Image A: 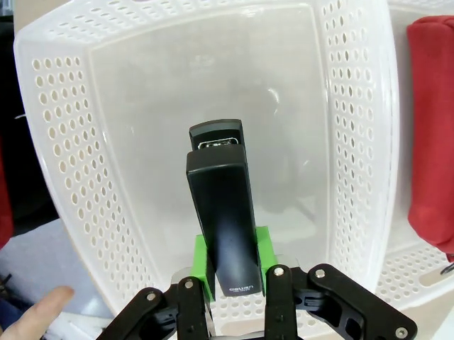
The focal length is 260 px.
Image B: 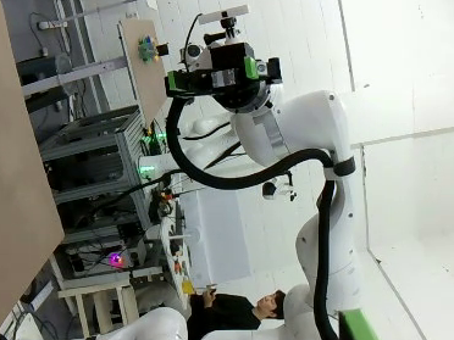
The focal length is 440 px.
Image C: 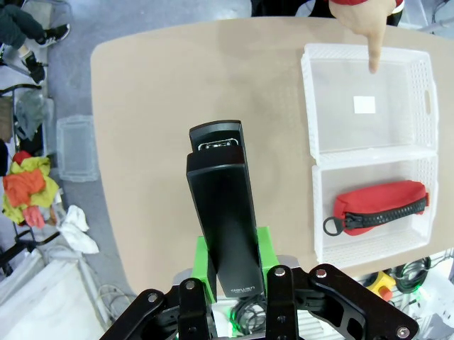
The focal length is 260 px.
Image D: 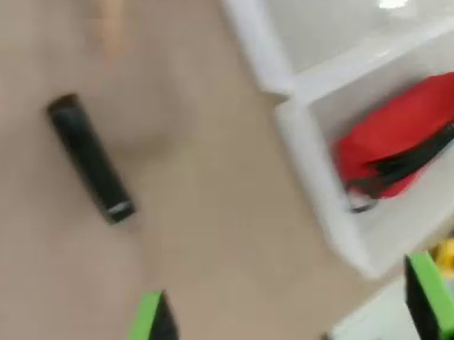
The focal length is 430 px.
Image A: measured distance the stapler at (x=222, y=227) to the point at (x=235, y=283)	4.4cm.
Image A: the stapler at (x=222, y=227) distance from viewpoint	12.1cm.
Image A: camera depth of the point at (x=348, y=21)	12.4cm.
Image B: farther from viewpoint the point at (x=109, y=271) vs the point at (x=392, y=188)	The point at (x=392, y=188).
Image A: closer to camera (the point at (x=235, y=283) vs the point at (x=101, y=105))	The point at (x=235, y=283).
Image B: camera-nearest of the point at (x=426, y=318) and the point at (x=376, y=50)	The point at (x=426, y=318).
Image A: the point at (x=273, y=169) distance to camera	20.9cm.
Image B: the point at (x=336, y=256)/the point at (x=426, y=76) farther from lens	The point at (x=426, y=76).
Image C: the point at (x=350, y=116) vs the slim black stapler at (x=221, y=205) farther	The point at (x=350, y=116).
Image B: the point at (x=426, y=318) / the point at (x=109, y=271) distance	256.0cm.
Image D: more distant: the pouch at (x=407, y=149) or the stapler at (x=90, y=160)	The pouch.
